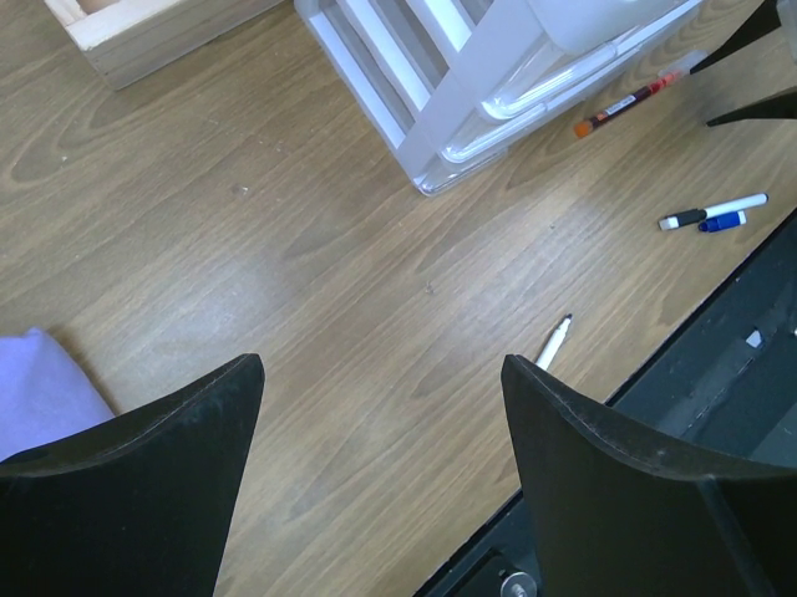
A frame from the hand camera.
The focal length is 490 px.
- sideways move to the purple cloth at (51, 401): 0.20 m left
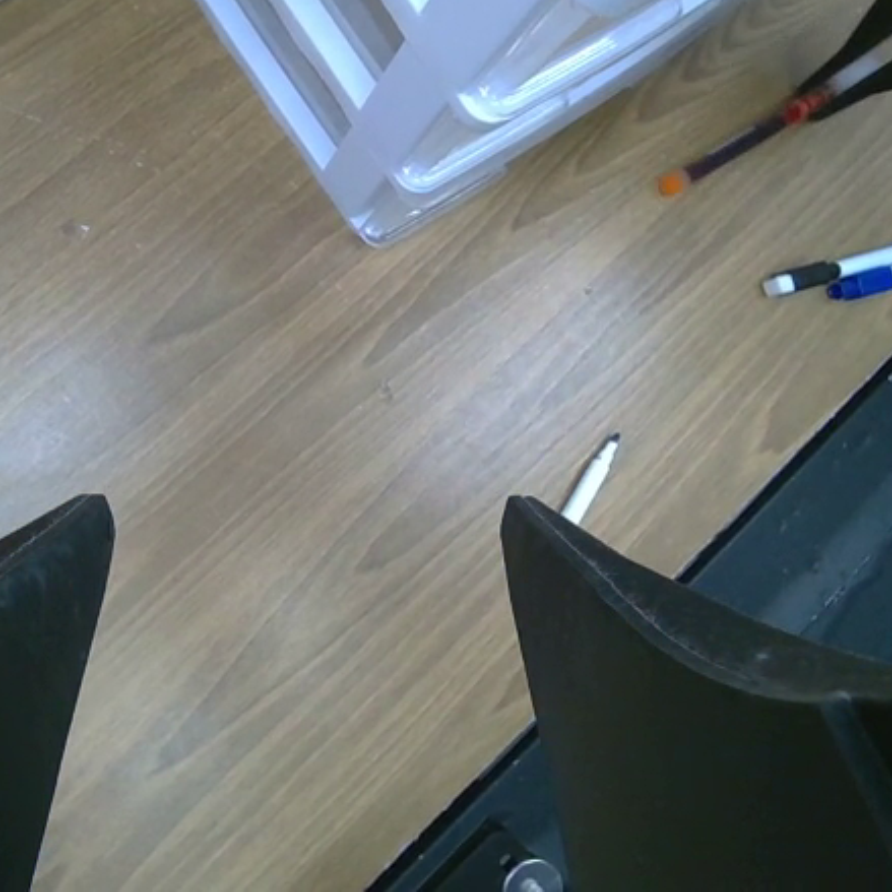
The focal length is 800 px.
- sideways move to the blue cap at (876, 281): 0.29 m right
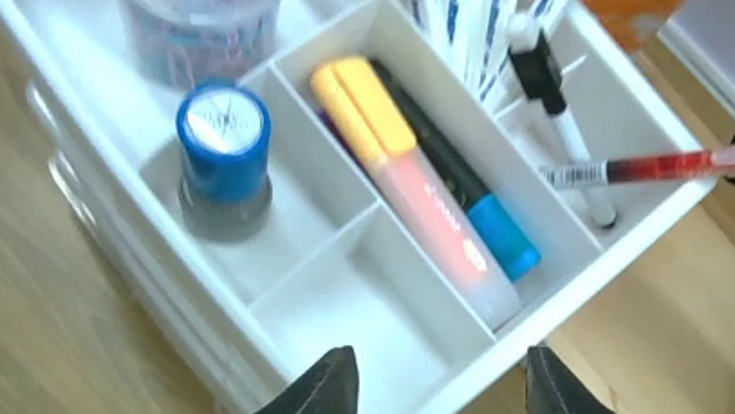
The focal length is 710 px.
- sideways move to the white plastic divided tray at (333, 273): 0.04 m left
